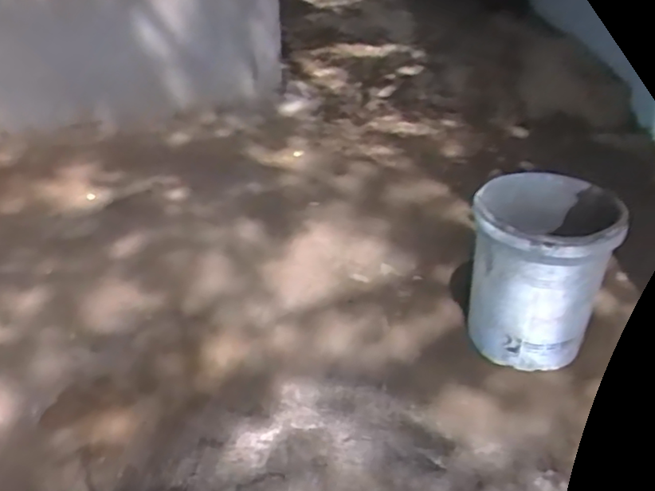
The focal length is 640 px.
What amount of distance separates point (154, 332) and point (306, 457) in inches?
23.59

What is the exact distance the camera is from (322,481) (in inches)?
42.05

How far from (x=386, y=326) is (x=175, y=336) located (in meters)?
0.494

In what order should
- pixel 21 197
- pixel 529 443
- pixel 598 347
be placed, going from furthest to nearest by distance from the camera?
pixel 21 197 > pixel 598 347 > pixel 529 443

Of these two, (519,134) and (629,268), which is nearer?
(629,268)

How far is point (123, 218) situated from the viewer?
2078mm

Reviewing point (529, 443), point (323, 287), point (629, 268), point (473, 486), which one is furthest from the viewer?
point (629, 268)

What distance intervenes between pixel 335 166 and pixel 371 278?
0.645 meters

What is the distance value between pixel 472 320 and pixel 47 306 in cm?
102.7

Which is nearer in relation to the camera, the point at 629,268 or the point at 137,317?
the point at 137,317

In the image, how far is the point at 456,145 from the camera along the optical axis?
96.64 inches

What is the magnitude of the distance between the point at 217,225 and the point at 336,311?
573mm

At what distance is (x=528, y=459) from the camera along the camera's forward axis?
1.176 metres

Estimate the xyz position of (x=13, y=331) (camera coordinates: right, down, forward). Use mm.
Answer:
(-758, 207, 1532)

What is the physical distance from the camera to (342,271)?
1.704 meters

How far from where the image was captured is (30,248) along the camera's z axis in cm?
172.4

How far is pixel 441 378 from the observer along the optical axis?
4.476 feet

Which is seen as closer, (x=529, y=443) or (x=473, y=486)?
(x=473, y=486)

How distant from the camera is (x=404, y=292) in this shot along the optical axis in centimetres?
165.2

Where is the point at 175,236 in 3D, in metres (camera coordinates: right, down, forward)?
(-0.474, -0.029, 1.985)

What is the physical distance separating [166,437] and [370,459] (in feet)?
1.305

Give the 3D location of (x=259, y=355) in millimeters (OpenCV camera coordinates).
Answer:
(-155, 250, 1448)

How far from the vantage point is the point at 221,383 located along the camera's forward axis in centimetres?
133.2
